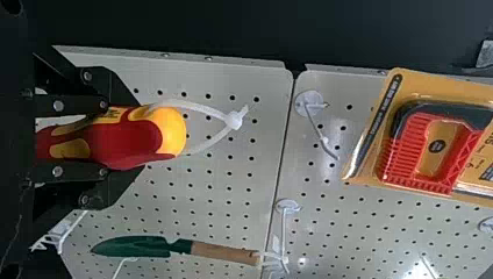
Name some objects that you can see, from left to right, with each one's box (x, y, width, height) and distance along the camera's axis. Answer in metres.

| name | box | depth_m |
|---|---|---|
| green garden trowel | [91, 236, 169, 30] | 0.319 |
| white pegboard hook | [294, 91, 46, 69] | 0.299 |
| red tool in packaging | [376, 101, 117, 93] | 0.232 |

